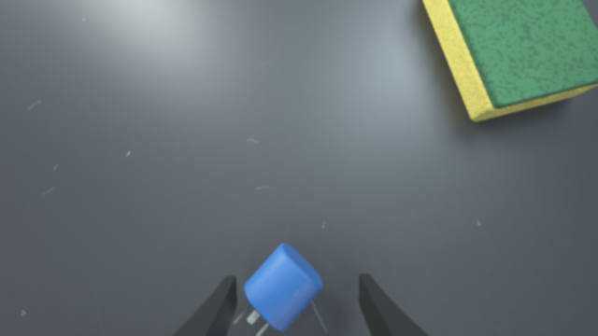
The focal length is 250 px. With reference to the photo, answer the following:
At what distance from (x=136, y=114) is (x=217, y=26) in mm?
88

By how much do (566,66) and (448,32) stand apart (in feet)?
0.214

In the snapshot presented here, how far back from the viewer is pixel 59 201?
17.1 cm

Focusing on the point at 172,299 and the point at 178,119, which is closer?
the point at 172,299

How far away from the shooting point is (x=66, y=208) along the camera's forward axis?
6.68 inches

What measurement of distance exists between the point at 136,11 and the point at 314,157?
182mm

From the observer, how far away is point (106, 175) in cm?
17.2

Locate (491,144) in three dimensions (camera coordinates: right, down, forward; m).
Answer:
(0.123, -0.015, 0.158)

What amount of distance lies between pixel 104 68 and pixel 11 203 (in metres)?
0.114

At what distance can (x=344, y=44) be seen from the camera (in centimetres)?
17.8

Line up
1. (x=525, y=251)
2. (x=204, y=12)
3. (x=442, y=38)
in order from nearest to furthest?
1. (x=525, y=251)
2. (x=442, y=38)
3. (x=204, y=12)

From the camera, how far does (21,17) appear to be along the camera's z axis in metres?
0.201

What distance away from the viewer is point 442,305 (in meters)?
0.144

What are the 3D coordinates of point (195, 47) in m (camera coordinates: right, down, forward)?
(-0.077, -0.091, 0.185)

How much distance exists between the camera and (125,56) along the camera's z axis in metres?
0.188

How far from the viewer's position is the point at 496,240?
14.8 cm

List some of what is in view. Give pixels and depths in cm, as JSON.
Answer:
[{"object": "charger", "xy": [280, 289], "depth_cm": 12.0}, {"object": "sponge", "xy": [516, 51], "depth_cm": 14.1}]

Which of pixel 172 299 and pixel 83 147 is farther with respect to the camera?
pixel 83 147
